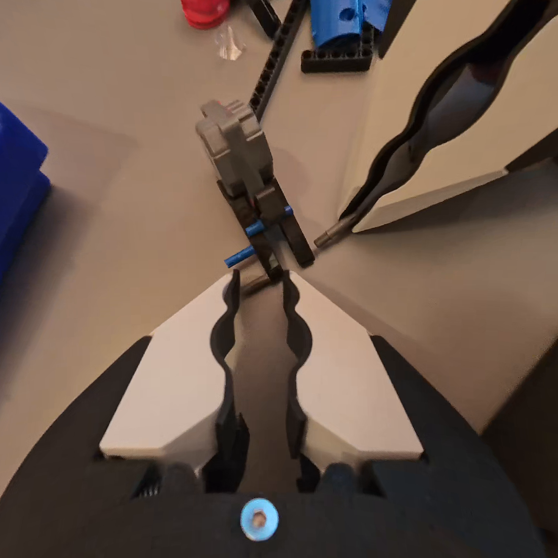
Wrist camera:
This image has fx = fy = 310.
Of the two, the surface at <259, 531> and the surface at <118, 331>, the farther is the surface at <118, 331>.
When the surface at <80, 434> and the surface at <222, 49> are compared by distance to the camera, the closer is the surface at <80, 434>.
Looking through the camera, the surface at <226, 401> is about 71 millimetres away.
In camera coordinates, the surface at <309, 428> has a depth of 66 millimetres.
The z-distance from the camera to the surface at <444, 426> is 67 millimetres.
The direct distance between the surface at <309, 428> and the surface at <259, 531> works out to 23 millimetres.
